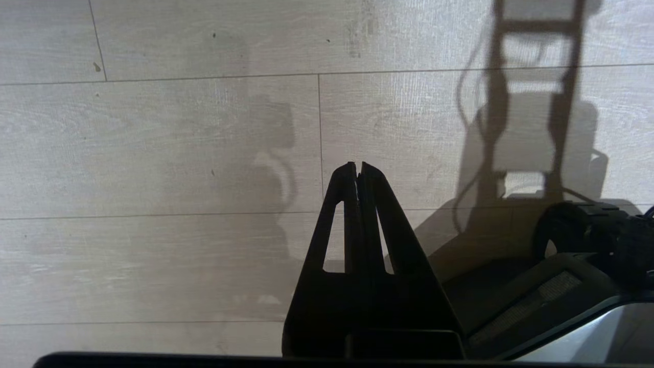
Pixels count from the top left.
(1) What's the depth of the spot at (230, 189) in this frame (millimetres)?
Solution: approx. 488mm
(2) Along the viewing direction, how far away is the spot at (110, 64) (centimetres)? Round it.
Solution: approx. 44cm
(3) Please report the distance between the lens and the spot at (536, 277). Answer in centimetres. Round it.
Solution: approx. 32cm
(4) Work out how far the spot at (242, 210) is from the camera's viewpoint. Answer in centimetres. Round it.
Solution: approx. 50cm
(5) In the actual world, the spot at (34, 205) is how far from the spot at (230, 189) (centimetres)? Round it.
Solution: approx. 31cm
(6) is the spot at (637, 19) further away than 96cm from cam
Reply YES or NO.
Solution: NO
